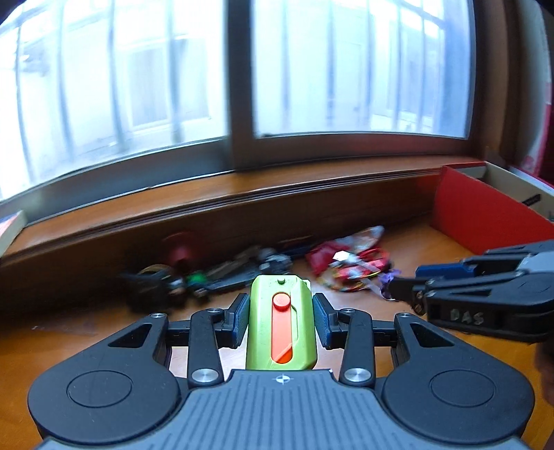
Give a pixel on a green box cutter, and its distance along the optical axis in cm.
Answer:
(281, 325), 12.6 cm

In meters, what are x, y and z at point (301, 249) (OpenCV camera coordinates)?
(0.025, 0.016, 0.363)

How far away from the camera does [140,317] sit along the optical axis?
26.7 centimetres

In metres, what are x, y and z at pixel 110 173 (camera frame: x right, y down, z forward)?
(-0.282, -0.106, 0.346)

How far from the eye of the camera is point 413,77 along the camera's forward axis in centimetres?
59.4

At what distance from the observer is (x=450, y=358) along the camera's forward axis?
2.29 inches

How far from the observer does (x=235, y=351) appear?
0.236m

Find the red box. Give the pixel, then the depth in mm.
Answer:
[485, 214], 329 mm

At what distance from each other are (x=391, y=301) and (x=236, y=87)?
360 millimetres

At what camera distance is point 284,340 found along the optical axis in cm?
12.0

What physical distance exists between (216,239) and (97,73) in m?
0.415

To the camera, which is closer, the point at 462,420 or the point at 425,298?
the point at 462,420

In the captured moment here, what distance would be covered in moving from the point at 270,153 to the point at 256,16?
31.6 cm

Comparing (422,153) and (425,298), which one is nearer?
(425,298)

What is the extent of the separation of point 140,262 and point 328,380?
0.991ft

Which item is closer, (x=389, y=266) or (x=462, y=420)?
(x=462, y=420)

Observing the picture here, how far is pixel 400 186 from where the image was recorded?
1.349 feet

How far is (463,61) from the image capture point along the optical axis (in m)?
0.496

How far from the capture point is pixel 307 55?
47.2 cm

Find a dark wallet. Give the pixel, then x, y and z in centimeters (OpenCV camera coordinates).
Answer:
[149, 284], at (-15.1, 5.2, 26.2)
